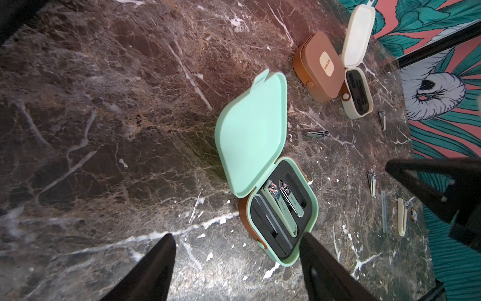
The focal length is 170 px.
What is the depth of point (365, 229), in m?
0.350
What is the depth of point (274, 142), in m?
0.220
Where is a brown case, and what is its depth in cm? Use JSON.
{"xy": [321, 77], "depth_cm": 30.3}
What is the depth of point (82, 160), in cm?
14.2
